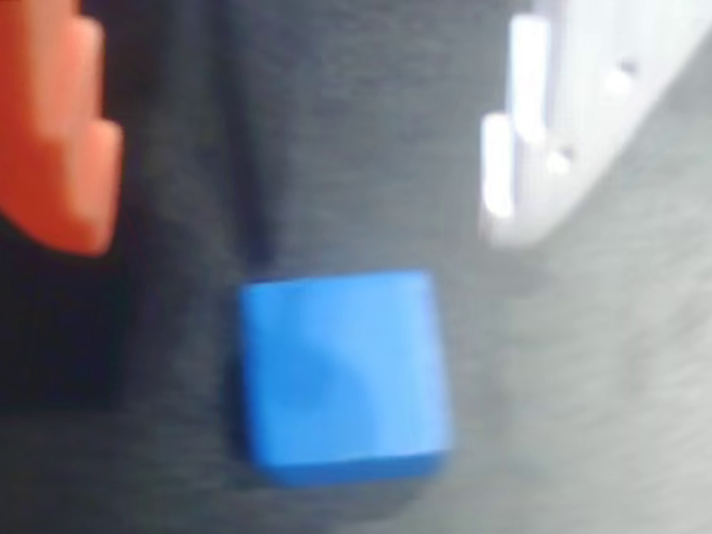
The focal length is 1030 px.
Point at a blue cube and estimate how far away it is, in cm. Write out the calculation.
Pixel: (347, 389)
Edges: (336, 276), (354, 482)
Span in pixels = √((354 − 336)² + (482 − 276)²) = 207 px
Real span ≈ 3.8 cm
Depth = focal length × real span / span in pixels = 1030 × 3.8 / 207 = 18.9 cm
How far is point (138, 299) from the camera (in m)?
0.206
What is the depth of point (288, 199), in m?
0.213
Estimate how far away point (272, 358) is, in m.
0.174
